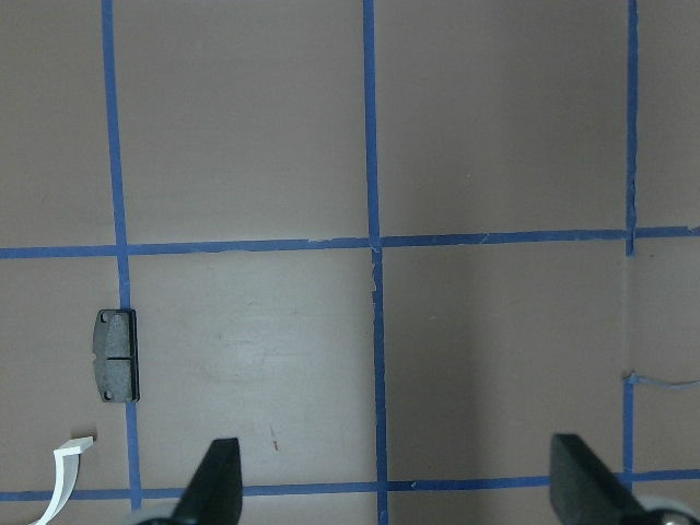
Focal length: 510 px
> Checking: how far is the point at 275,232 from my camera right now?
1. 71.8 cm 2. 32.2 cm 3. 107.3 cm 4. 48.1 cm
4. 48.1 cm
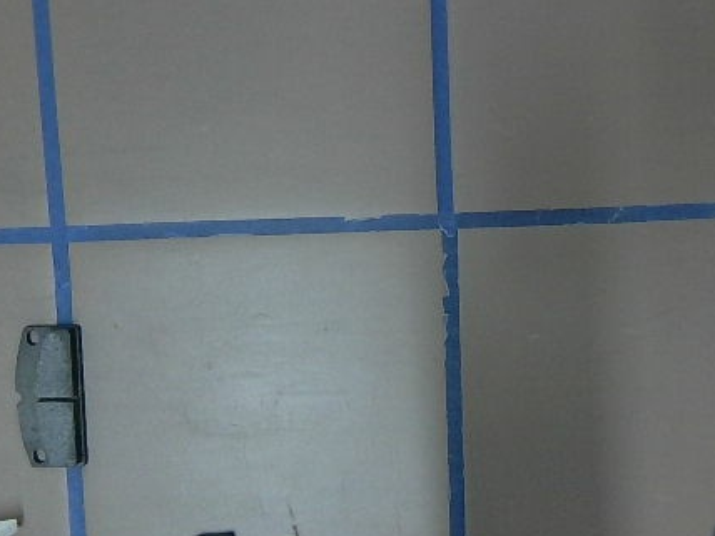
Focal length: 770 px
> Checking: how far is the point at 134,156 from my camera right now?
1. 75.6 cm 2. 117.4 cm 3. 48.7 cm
3. 48.7 cm
